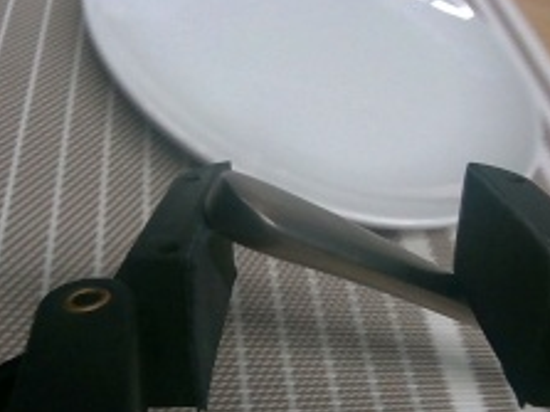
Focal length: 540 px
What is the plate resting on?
The plate is resting on a woven, striped mat or cloth.
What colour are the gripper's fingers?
Black
Estimate how far from the lens point (x=331, y=341) is. Reply in plain English.
I'd say 15.9 cm.
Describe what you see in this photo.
Two dark gripper fingers are in the foreground with a shiny metal piece, perhaps part of a utensil, between them. Behind them is a pale, empty plate on a woven surface with light stripes. The picture is a little blurry.
Need to know if point (x=538, y=35) is further from the camera than point (x=294, y=344). Write 1 for yes and 0 for no.
1
Depth of the white plate at (x=307, y=55) from the viewer? Reply in plain English.
It's 23.4 cm away.
